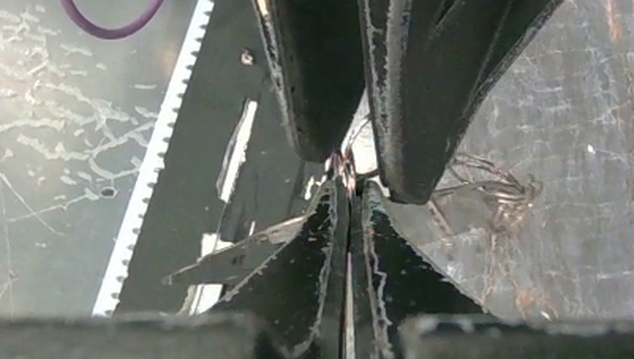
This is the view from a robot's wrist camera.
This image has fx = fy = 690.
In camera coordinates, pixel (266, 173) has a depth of 0.462 m.
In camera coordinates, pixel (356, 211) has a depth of 0.124 m.
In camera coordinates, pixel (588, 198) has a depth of 0.426 m.
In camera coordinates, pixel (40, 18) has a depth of 0.518 m.
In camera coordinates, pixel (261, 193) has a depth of 0.460 m.
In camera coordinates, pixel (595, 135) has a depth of 0.433 m.
